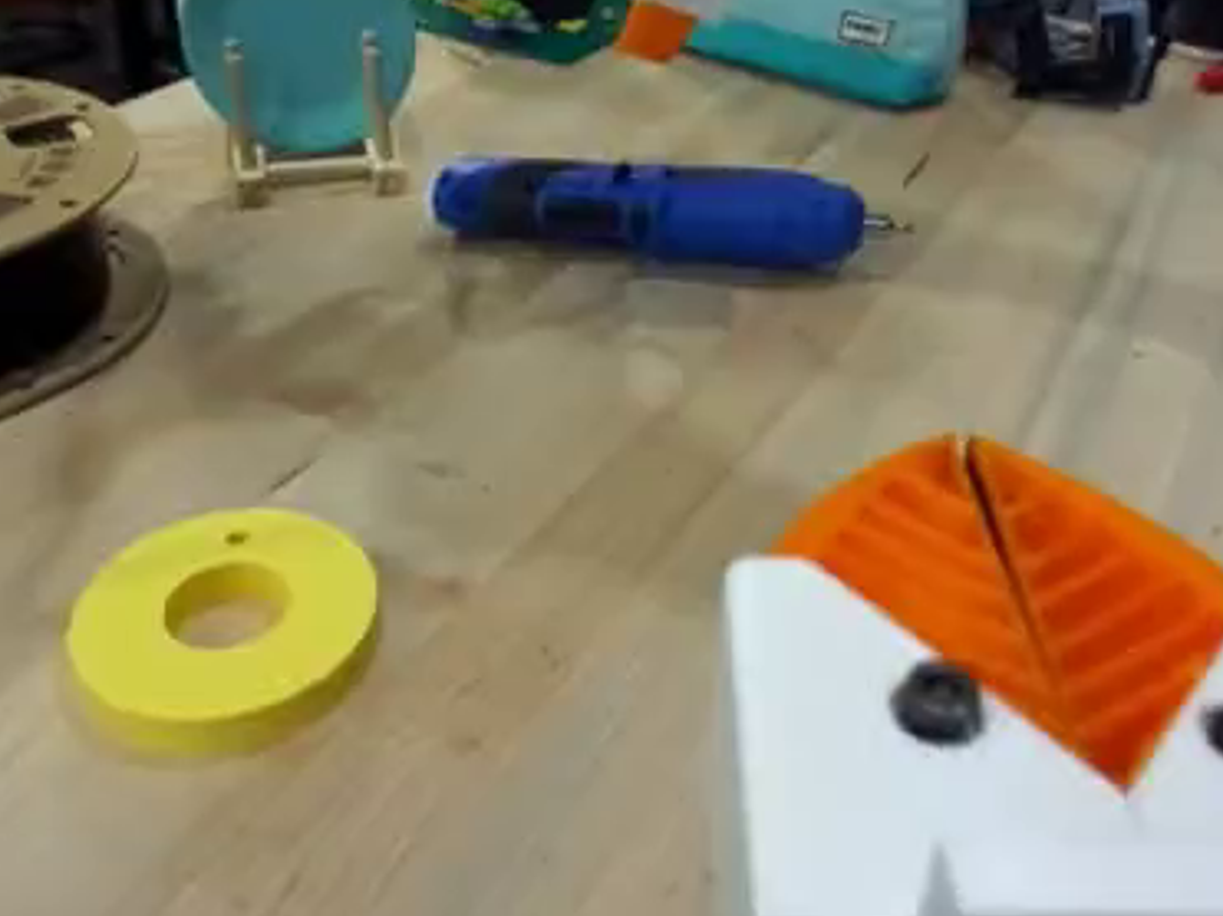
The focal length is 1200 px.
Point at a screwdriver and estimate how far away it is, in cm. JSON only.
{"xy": [769, 219], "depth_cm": 55.4}
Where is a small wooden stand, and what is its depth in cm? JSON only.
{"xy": [265, 169], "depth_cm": 61.0}
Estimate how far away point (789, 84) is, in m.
0.781
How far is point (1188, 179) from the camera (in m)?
0.695
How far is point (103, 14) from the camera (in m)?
2.480
